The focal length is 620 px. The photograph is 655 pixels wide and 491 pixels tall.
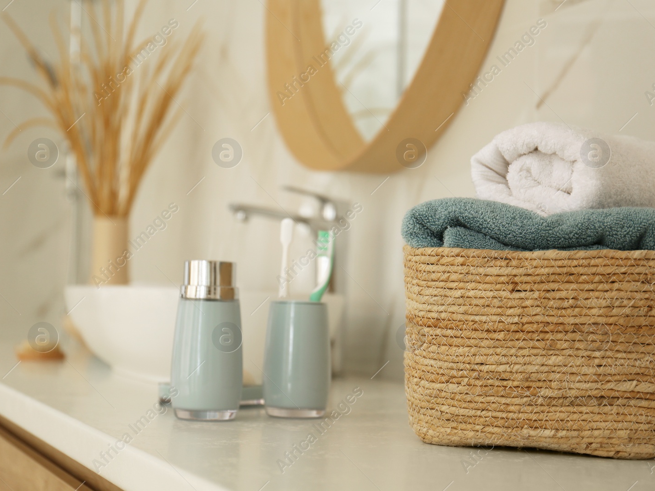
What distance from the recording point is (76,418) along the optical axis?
0.61 meters

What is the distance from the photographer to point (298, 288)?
1162 millimetres

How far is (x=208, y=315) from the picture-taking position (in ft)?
2.10

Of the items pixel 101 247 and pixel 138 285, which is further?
pixel 101 247

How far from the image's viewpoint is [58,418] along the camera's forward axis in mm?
619

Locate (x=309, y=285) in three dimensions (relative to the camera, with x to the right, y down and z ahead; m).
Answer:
(-0.03, 0.07, 1.14)

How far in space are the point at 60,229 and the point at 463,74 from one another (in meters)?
1.59

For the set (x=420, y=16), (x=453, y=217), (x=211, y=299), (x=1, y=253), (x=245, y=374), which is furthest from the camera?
(x=1, y=253)

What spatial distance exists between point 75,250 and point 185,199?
529 millimetres

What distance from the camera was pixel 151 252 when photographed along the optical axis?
5.89ft

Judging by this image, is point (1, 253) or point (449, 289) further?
point (1, 253)

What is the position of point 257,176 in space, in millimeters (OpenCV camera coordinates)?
(-153, -150, 1362)

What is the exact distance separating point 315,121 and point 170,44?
0.76 meters

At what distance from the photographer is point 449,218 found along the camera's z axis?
1.66 ft

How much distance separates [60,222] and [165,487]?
1.76m

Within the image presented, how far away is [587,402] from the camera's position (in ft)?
1.57

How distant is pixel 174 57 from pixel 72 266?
0.70 meters

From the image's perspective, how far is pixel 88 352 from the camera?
142 cm

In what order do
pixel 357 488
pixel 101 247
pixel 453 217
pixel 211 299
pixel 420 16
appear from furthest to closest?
pixel 101 247, pixel 420 16, pixel 211 299, pixel 453 217, pixel 357 488

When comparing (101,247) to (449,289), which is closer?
(449,289)

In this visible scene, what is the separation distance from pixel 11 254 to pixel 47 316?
0.23m

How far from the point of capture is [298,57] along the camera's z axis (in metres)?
1.17

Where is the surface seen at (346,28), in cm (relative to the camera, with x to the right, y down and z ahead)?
(3, -39, 112)
